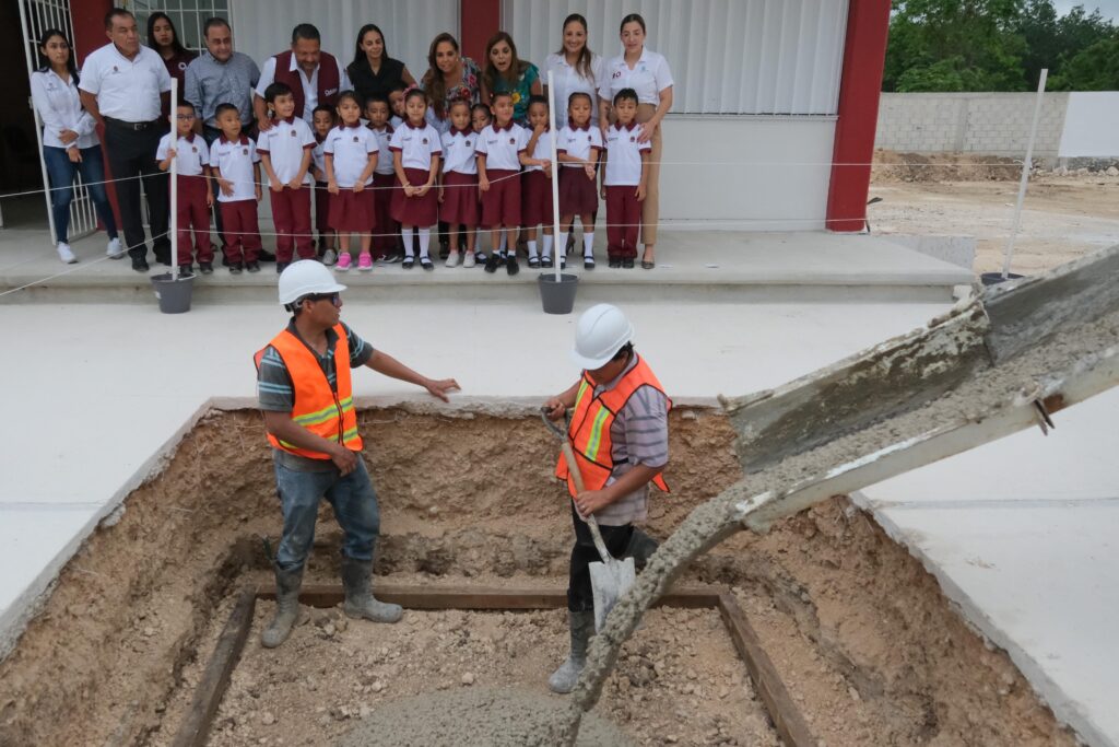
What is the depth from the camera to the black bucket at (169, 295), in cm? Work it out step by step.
Edges: (151, 283), (193, 283)
Physical size across the line of sight ~ 29.4 cm
Size in the image = 193 - 151 = 42 px
Focal length ~ 900 px
Distance = focal length * physical size / size in the image = 900 * 29.4 / 42 = 630.0 cm
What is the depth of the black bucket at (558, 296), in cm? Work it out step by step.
Edges: (560, 273), (560, 314)
Physical size across the line of sight ~ 29.5 cm
Size in the image = 314 - 273 = 41 px
Distance = focal length * physical size / size in the image = 900 * 29.5 / 41 = 647.6 cm
